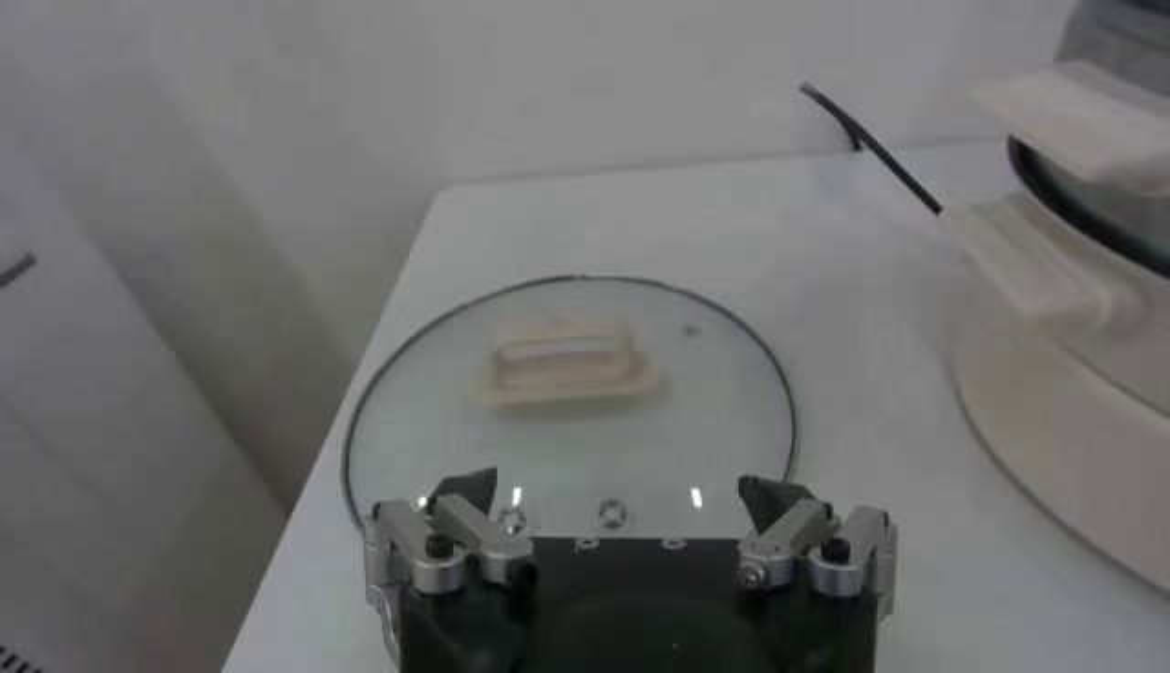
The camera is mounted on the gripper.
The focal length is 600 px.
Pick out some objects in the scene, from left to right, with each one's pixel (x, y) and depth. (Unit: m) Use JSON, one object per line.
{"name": "glass pot lid", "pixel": [677, 399], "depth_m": 0.369}
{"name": "cream electric pot", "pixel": [1063, 357], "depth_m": 0.259}

